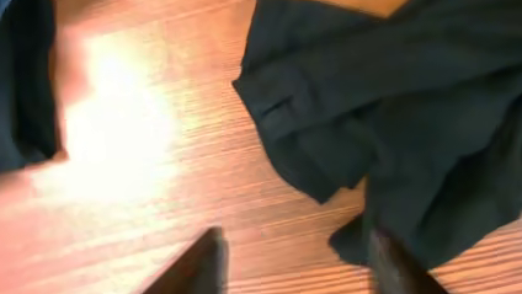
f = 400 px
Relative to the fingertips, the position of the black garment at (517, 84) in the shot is higher.
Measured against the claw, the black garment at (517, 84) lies right.
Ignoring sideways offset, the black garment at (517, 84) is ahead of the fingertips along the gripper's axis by 21.8 cm.
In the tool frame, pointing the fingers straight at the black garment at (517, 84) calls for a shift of 17.0 cm right and 5.0 cm down.
